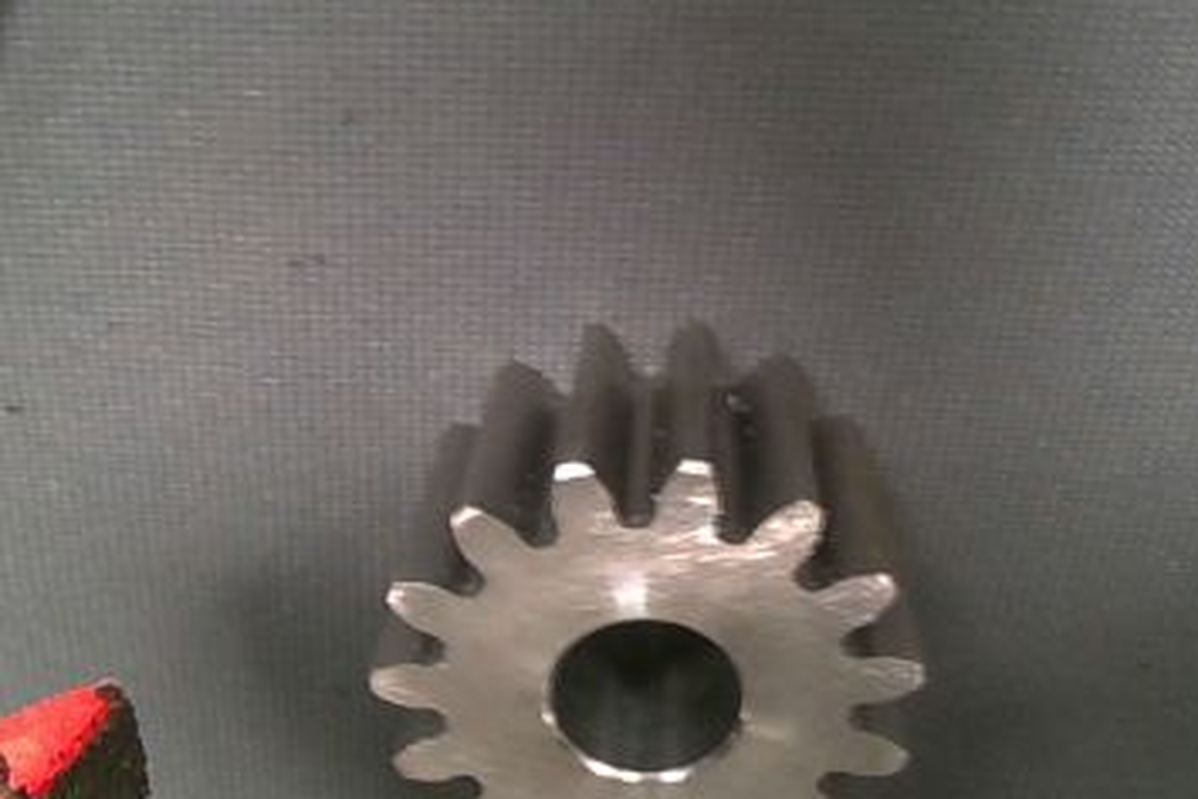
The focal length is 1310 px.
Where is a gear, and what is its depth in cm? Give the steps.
Position in the image: (654, 560)
Edges: (373, 673), (888, 556)
Size in pixels = √((888 - 373)² + (673 - 556)²) = 528 px
True size ≈ 3.9 cm
Depth = focal length · true size / size in pixels = 1310 · 3.9 / 528 = 9.7 cm
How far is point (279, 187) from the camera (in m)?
0.105
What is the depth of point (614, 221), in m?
0.106
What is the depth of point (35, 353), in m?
0.112
